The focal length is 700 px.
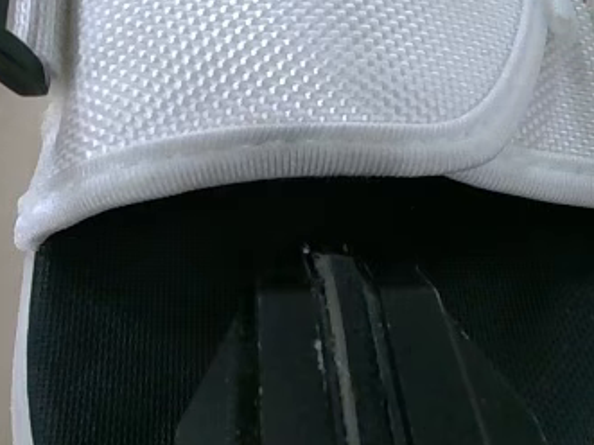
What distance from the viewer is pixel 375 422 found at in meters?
0.06

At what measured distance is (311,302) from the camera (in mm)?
69

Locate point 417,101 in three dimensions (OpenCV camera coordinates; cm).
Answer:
(1.5, -1.5, 8.6)

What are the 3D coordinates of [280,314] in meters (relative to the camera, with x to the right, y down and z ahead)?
(-0.002, 0.009, 0.067)

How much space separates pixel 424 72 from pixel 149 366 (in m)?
0.05

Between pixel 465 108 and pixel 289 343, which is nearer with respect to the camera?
pixel 289 343

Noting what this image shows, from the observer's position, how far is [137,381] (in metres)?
0.09

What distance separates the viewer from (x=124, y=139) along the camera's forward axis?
0.08 m

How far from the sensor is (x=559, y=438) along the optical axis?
10.3 cm

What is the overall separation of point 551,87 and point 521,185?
20mm

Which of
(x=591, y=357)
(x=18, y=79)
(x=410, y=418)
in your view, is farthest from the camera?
(x=591, y=357)

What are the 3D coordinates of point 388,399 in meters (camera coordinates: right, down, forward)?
(0.008, 0.016, 0.062)

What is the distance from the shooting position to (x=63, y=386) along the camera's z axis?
0.09 meters

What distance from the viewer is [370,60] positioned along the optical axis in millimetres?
86

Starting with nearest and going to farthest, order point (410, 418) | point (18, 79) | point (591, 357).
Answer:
1. point (410, 418)
2. point (18, 79)
3. point (591, 357)

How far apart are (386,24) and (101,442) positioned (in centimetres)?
6.4

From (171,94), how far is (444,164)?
0.04 meters

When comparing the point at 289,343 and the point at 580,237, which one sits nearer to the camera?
the point at 289,343

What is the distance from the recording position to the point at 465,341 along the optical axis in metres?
0.07

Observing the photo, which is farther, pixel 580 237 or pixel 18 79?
pixel 580 237

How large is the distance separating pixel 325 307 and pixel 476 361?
15 millimetres

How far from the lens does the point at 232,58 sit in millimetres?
83
